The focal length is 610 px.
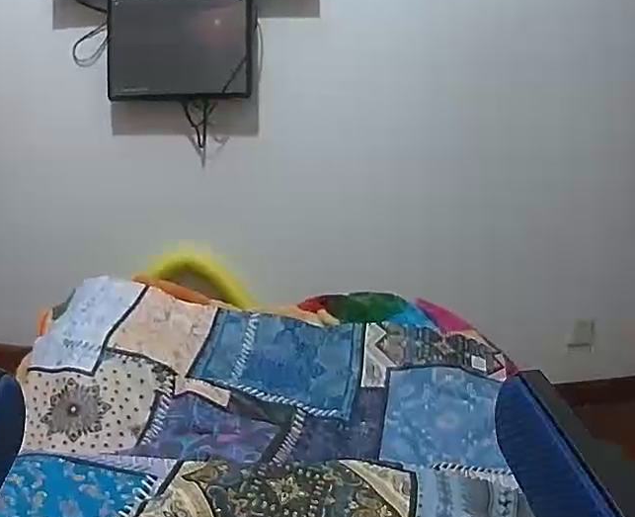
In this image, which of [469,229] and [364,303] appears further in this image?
[469,229]

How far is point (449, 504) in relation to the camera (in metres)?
0.562

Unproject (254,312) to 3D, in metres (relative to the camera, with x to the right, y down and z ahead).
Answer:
(-0.108, 0.094, 1.045)

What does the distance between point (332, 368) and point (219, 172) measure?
870 millimetres

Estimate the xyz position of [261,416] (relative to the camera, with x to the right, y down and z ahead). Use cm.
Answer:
(-7.6, 22.4, 84.1)

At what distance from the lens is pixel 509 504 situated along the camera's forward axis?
1.961 feet

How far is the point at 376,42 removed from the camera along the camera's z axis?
160.1 cm

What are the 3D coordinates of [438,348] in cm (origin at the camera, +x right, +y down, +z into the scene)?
(19.8, 14.6, 97.2)

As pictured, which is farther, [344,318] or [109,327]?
[344,318]

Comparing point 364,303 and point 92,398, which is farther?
point 364,303

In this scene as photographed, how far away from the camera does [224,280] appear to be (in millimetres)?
1745

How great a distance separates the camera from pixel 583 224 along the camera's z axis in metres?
1.758

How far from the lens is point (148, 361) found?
0.882 metres

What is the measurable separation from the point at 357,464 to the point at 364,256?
3.835 feet

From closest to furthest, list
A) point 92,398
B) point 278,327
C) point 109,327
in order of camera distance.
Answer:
point 92,398 → point 109,327 → point 278,327

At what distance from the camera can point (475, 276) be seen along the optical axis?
1.786 m

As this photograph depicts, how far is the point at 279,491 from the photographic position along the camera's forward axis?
0.540m

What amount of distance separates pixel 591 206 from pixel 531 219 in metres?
0.207

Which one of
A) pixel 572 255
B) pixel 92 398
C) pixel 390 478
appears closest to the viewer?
pixel 390 478

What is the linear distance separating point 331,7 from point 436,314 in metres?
0.952

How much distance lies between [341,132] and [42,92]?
0.872 meters

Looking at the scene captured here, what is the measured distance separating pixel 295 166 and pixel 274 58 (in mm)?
304

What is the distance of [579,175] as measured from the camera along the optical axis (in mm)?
1717
